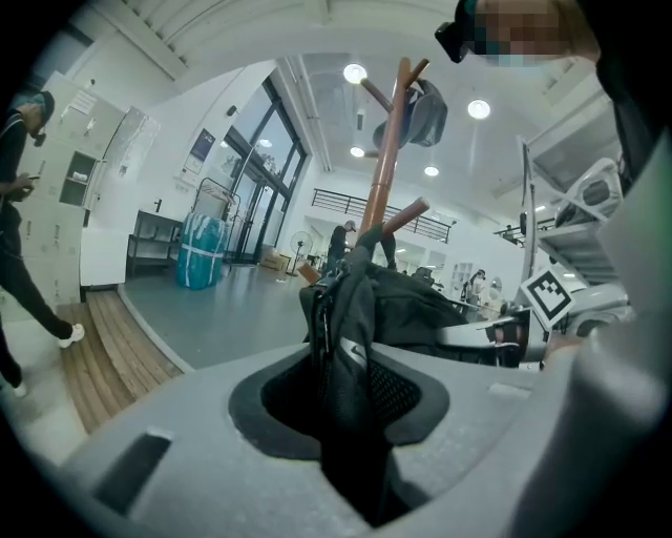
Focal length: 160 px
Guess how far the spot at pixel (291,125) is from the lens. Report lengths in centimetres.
roughly 367.3 centimetres
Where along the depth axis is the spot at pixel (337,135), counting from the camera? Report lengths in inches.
roughly 171.4 inches
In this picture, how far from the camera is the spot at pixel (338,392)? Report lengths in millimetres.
roughly 82 millimetres
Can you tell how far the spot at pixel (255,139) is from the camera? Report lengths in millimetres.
roughly 2722 millimetres
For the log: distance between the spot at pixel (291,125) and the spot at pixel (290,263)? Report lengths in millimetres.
roughly 4275 millimetres
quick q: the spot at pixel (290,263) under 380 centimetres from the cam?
no
